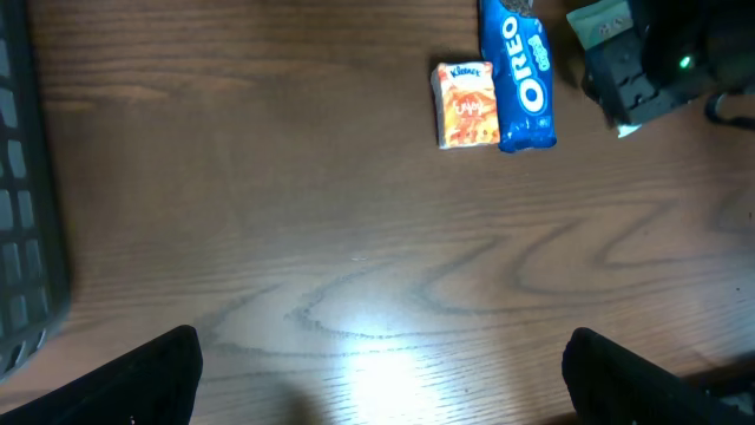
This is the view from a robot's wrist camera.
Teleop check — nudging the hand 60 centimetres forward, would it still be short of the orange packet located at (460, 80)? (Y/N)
N
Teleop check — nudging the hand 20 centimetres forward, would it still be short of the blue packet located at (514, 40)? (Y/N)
Y
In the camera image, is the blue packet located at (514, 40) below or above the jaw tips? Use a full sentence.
In the camera image, the blue packet located at (514, 40) is above the jaw tips.
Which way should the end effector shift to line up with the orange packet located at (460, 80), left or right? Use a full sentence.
From the hand's current position, the orange packet located at (460, 80) is to the right.
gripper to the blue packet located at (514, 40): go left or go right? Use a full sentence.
Measured against the claw, the blue packet located at (514, 40) lies right.
